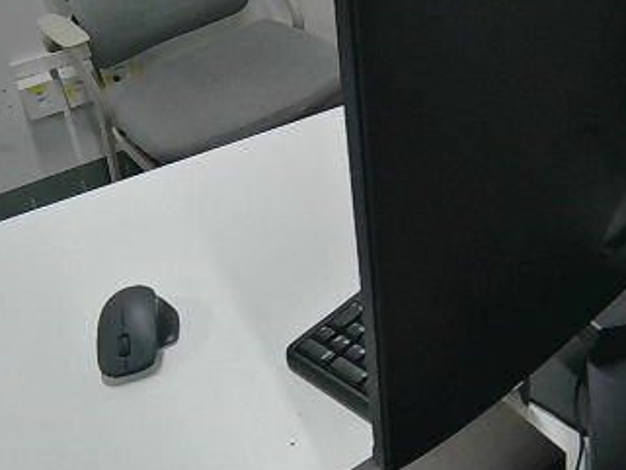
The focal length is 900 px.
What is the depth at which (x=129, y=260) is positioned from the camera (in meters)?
0.93

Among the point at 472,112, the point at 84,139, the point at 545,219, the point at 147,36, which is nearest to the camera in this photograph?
the point at 472,112

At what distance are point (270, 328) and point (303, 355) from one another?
2.65 inches

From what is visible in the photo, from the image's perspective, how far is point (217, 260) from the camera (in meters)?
0.90

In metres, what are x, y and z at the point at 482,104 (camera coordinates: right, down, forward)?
(0.072, -0.055, 0.392)

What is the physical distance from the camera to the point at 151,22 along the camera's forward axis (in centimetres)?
201.8

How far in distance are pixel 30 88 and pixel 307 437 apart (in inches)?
66.77

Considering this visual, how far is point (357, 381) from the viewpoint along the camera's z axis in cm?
72.1

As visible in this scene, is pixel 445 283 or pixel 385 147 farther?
pixel 445 283

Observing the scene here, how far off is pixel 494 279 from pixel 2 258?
659 mm

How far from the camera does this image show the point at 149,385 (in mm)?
781

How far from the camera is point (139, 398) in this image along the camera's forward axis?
77.0 centimetres

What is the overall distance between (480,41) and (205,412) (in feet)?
1.52

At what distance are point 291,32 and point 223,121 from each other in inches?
14.05

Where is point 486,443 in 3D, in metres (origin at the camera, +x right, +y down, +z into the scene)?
(0.114, 0.137, 0.590)

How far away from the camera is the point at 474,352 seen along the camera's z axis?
1.601ft

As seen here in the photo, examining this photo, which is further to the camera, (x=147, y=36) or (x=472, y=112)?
(x=147, y=36)

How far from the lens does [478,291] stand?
18.17 inches

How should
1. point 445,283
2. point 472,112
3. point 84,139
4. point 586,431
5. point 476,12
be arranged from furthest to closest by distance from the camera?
point 84,139, point 586,431, point 445,283, point 472,112, point 476,12

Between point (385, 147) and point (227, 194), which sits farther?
point (227, 194)

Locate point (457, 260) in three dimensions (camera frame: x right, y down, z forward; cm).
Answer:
(6.9, 1.2, 43.6)

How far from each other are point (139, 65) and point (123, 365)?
1451 mm

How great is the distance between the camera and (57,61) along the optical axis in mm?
2179
